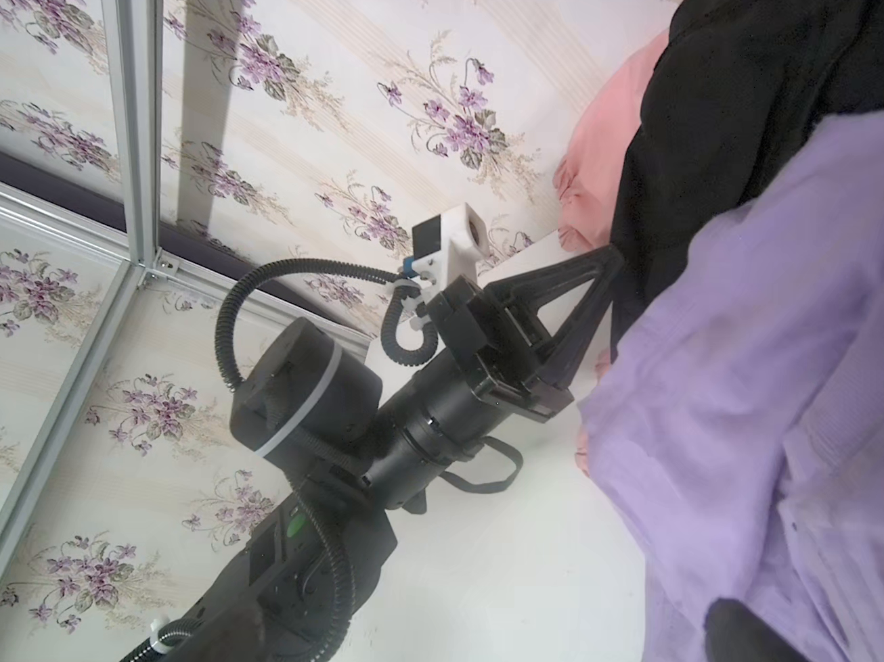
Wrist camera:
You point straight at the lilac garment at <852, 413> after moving 112 millimeters right and 13 millimeters up.
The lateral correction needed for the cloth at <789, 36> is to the right.
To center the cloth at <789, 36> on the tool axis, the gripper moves 131 millimeters right and 115 millimeters up.
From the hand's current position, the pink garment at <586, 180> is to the right.
